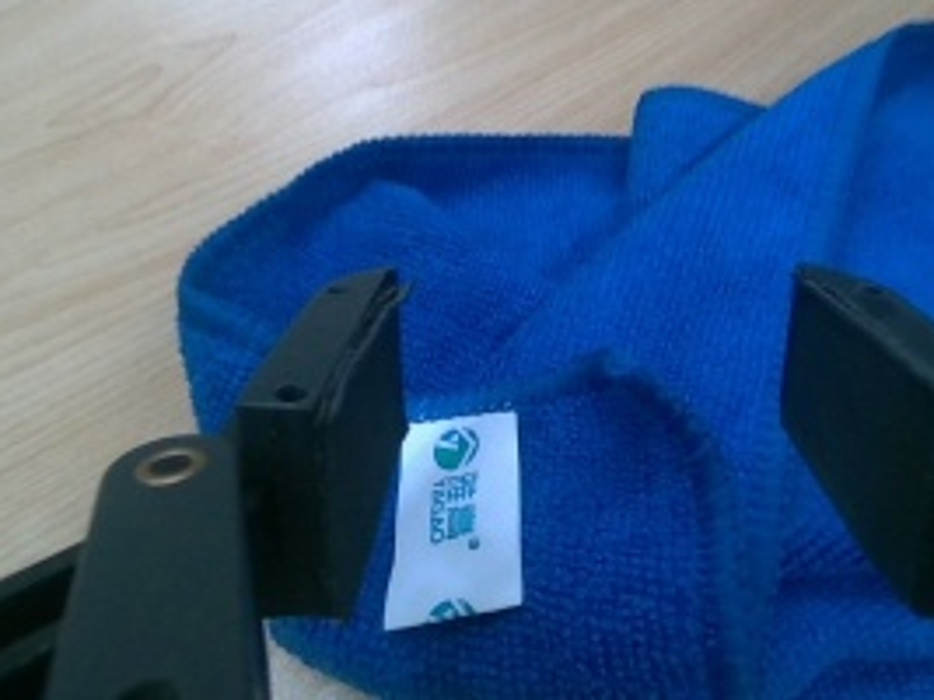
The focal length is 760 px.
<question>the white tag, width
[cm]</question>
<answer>2.0 cm</answer>
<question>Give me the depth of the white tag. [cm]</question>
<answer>10.9 cm</answer>
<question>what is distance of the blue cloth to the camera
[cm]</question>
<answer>11.0 cm</answer>
